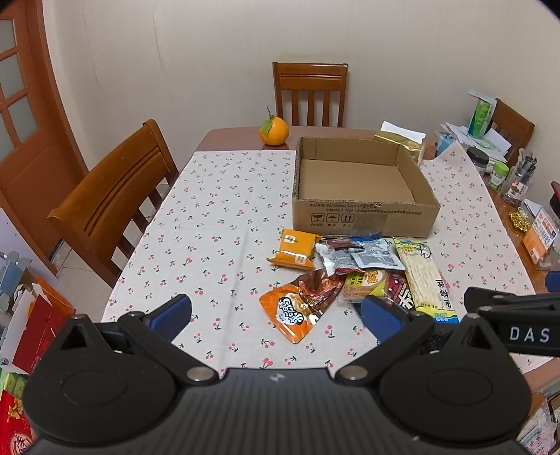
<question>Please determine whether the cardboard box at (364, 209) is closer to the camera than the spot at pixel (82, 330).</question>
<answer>no</answer>
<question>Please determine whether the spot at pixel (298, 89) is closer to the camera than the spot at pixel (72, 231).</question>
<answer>no</answer>
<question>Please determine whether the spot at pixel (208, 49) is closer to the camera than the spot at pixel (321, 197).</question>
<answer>no</answer>
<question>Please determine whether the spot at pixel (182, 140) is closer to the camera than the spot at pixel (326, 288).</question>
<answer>no</answer>
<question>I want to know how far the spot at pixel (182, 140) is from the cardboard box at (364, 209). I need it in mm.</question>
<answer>1487</answer>
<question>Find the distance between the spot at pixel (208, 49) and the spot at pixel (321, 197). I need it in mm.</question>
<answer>1202</answer>
